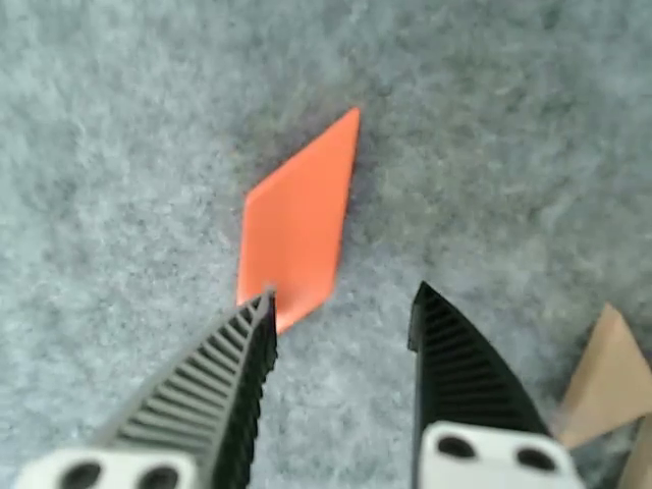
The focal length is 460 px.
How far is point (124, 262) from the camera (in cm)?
12.8
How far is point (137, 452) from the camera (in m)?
0.074
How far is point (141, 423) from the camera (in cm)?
8.3
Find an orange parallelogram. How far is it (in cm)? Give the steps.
Position in the image: (294, 219)
Endpoints: (244, 208), (342, 224)
Size in pixels = √((342 - 244)² + (224 - 208)²) = 99 px
Real size ≈ 2.5 cm
Depth = focal length · real size / size in pixels = 460 · 2.5 / 99 = 11.6 cm
